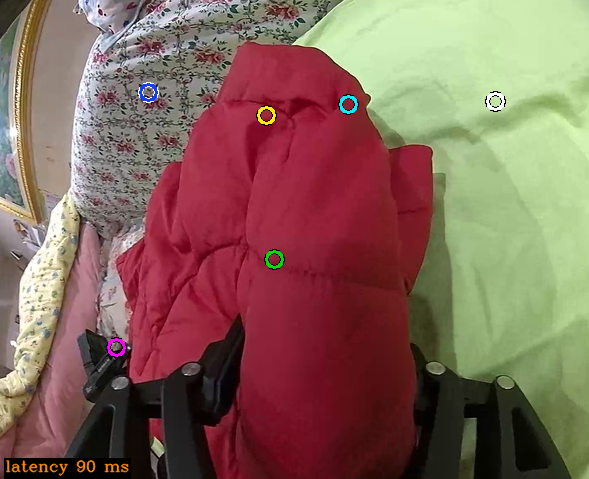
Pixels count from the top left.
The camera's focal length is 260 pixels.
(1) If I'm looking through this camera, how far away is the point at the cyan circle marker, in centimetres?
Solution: 10.5 centimetres
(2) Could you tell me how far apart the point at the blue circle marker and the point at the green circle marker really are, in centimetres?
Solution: 49.3 centimetres
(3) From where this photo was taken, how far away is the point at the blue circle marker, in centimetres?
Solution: 37.5 centimetres
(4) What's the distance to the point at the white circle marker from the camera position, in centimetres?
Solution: 9.9 centimetres
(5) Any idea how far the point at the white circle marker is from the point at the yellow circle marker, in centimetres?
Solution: 13.5 centimetres
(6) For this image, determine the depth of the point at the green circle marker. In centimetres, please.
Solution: 9.0 centimetres
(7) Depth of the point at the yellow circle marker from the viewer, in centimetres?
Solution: 12.8 centimetres
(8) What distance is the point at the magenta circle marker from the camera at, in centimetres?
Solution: 62.9 centimetres
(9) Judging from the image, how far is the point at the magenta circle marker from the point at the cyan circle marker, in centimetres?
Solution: 89.8 centimetres
